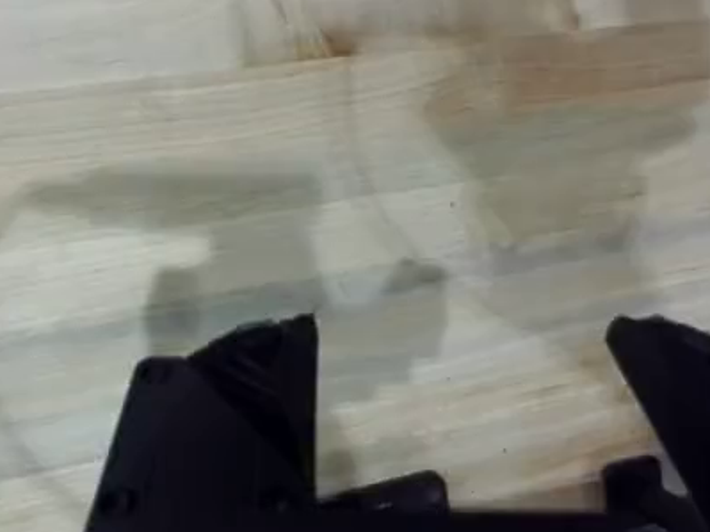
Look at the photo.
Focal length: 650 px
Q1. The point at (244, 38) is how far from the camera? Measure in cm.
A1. 40.6 centimetres from the camera.

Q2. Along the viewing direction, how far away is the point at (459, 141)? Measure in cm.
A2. Roughly 44.9 centimetres.

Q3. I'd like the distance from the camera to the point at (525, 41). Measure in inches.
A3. Maybe 18.0 inches.

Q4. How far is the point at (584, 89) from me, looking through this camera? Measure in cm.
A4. Roughly 47.2 centimetres from the viewpoint.

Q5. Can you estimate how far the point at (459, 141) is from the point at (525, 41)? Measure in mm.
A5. Roughly 83 millimetres.

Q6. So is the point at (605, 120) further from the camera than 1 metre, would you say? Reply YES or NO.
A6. NO.

